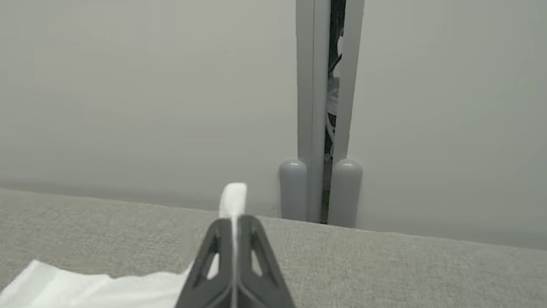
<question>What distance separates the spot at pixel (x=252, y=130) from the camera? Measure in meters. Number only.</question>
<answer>0.501</answer>
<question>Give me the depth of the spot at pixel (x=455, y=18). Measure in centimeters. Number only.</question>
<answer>38.7</answer>
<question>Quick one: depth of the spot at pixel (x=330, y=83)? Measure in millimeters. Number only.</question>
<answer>448</answer>
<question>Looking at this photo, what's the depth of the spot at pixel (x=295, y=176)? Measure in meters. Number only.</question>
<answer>0.520</answer>
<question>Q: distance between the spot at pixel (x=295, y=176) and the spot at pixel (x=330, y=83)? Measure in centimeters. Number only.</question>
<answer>13.6</answer>
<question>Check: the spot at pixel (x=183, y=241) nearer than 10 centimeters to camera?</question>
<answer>no</answer>
